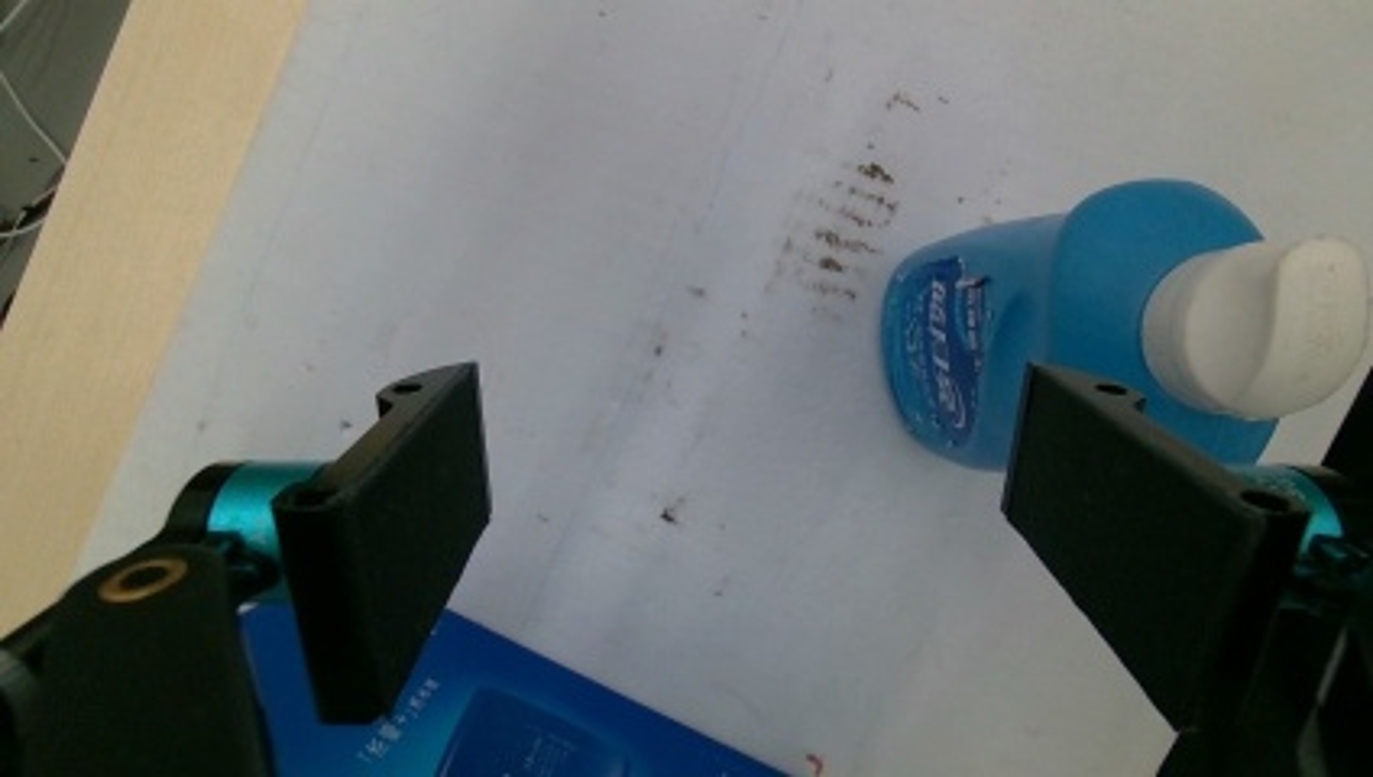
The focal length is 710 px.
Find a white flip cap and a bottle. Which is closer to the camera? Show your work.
White flip cap: at (1254, 315), depth ≈ 12.1 cm
Bottle: at (1138, 289), depth ≈ 14.6 cm
Compare the depths: 12.1 < 14.6
Answer: white flip cap
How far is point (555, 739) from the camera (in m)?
0.268
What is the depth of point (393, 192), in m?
0.320
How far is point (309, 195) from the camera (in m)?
0.321
